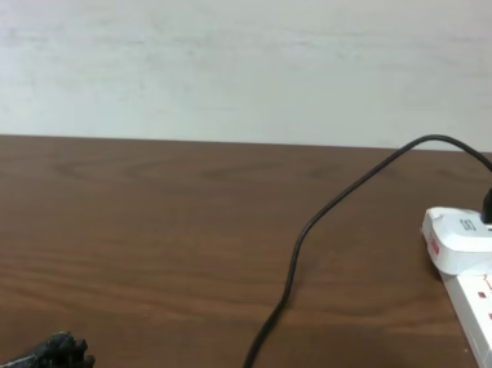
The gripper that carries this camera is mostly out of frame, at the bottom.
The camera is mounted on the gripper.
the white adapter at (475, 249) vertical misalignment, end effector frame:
0.090 m down
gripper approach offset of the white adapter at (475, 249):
0.209 m
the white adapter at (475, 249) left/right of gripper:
Right
